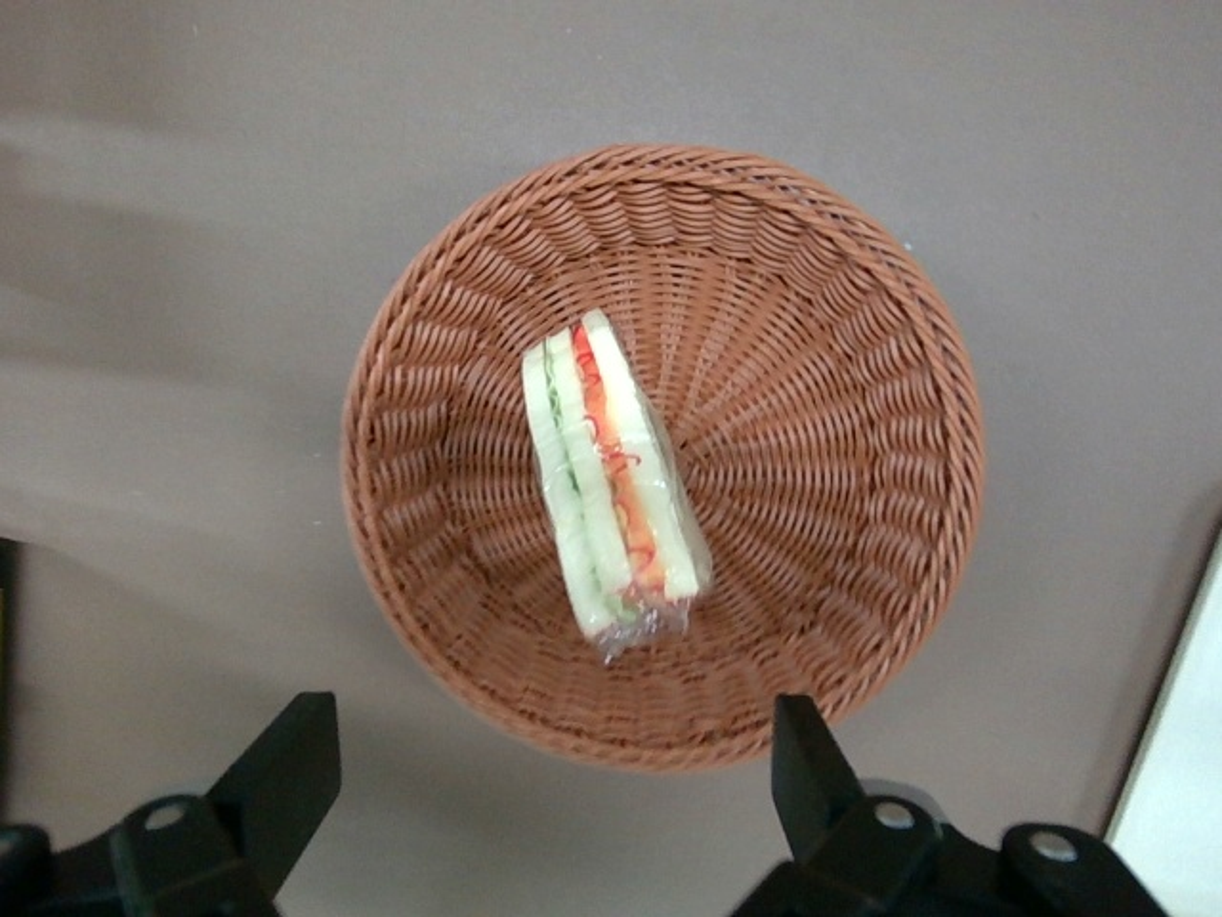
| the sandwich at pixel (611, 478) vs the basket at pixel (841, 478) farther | the basket |
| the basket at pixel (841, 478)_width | 289 mm |
